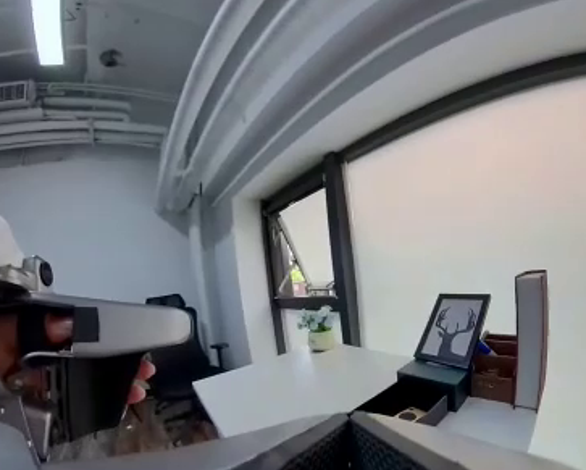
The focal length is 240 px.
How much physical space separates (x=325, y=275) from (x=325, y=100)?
1.058 metres

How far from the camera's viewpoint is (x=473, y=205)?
0.816 m

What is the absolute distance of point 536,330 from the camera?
26.7cm

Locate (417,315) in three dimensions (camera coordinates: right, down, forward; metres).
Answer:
(0.576, 0.365, 0.992)

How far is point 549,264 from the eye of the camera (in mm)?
548

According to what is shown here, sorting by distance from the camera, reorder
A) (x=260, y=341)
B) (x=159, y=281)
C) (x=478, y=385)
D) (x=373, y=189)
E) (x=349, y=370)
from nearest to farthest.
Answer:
(x=478, y=385)
(x=349, y=370)
(x=373, y=189)
(x=260, y=341)
(x=159, y=281)

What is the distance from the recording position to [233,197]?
206.3 cm

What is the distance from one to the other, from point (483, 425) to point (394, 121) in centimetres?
123.9

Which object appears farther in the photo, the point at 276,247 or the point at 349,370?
the point at 276,247

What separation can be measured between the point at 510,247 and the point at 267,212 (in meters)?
1.773

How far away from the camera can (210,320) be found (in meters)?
2.340

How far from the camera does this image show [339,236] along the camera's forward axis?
53.16 inches

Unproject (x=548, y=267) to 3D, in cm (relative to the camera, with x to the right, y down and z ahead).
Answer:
(85.8, 5.9, 55.1)

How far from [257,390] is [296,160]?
49.92 inches

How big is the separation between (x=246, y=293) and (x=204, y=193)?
3.732ft

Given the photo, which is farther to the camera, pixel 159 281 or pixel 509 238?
pixel 159 281

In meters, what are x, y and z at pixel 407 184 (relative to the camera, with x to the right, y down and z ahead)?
(0.530, -0.258, 1.093)

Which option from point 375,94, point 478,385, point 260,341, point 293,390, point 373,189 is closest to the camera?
point 478,385

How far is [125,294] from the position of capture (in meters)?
2.287

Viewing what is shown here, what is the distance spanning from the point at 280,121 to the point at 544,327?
1.535 m

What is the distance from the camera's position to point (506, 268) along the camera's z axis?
68.1 cm

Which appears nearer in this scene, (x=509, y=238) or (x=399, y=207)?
(x=509, y=238)

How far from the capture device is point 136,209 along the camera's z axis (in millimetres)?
2547
